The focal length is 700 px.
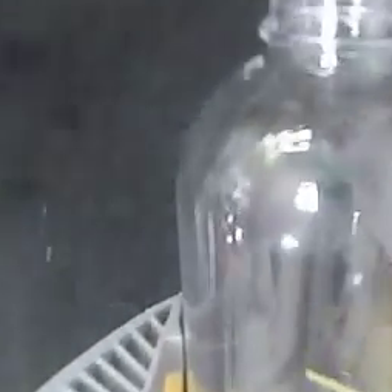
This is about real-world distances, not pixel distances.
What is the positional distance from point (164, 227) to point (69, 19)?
0.144 ft

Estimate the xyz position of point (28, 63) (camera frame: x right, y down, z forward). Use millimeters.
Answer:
(-29, -23, 130)

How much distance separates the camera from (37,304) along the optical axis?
0.514ft

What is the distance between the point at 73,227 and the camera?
0.478ft

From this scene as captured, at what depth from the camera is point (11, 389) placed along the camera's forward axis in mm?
171

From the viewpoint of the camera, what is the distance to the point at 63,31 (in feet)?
0.414

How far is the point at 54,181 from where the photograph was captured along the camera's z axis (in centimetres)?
14.1

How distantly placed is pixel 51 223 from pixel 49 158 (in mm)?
15

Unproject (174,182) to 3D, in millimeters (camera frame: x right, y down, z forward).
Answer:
(-4, -3, 139)

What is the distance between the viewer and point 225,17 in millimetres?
122

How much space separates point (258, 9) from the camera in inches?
4.73

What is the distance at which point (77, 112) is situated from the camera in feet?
0.438

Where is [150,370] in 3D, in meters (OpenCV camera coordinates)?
(-0.007, 0.027, 0.107)

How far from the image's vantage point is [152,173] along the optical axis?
138 millimetres
